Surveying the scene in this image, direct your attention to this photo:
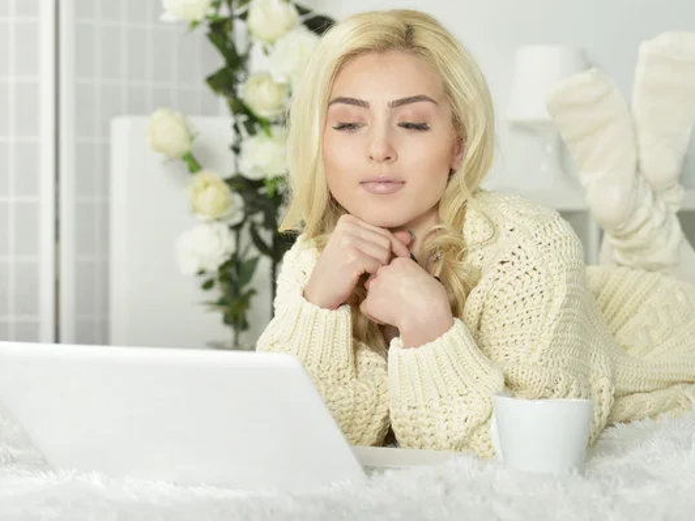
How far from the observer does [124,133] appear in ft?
10.0

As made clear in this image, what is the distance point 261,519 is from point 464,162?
0.75m

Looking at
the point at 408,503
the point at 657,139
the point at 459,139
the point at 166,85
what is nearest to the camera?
the point at 408,503

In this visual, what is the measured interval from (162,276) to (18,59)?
0.71 metres

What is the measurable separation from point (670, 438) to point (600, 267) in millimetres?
802

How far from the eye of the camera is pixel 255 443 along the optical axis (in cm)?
106

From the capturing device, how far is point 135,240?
3062 millimetres

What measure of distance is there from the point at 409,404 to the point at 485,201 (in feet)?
1.07

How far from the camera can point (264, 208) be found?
115 inches

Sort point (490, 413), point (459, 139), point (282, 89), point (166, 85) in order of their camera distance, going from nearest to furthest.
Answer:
point (490, 413) → point (459, 139) → point (282, 89) → point (166, 85)

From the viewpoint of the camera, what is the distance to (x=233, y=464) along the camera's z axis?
3.55 feet

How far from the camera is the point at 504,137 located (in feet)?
12.1

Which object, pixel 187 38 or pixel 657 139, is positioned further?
pixel 187 38

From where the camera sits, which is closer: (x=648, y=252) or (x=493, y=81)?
(x=648, y=252)

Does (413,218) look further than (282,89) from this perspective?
No

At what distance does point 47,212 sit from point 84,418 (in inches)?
85.5

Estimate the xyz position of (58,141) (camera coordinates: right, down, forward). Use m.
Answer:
(-0.77, -0.32, 3.19)

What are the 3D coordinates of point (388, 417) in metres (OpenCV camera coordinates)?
(0.05, 0.20, 1.55)

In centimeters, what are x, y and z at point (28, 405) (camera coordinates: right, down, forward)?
(-29, 13, 110)

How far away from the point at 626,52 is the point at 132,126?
1.50 metres

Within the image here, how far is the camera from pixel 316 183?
1.63 meters

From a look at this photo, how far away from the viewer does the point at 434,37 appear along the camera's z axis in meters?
1.58

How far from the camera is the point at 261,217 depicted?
3027 mm
